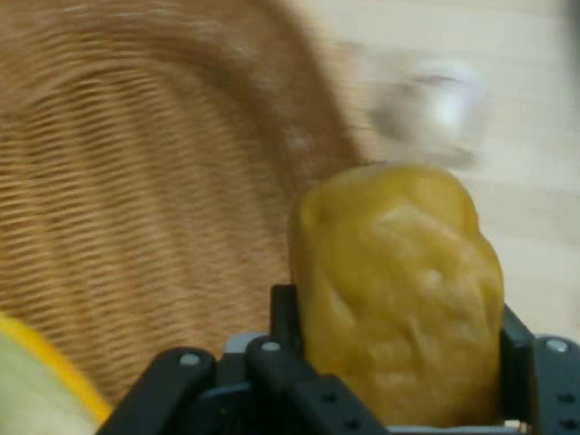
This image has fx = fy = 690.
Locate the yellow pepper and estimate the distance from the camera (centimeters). 400,288, 14 cm
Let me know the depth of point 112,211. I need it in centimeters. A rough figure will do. 35 cm
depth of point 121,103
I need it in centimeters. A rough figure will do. 36 cm
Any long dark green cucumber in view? no
